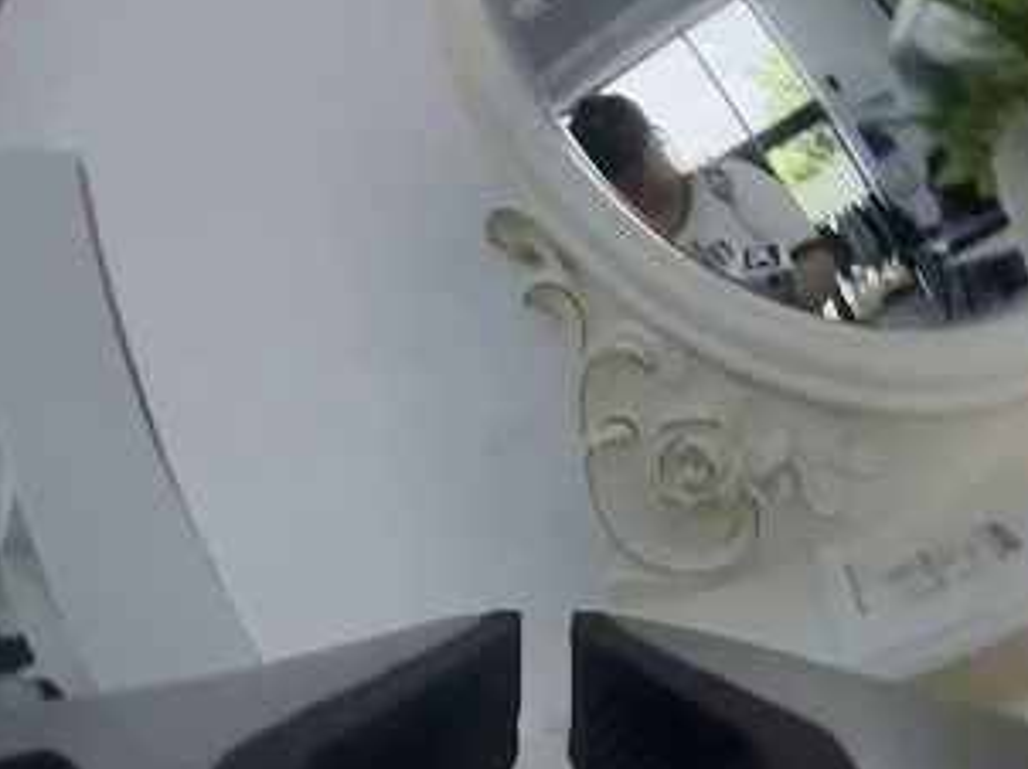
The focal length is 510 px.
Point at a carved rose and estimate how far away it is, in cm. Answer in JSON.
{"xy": [696, 457], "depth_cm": 32.4}
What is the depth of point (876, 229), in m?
0.315
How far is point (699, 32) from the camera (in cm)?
33.2
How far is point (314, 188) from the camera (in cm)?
50.5
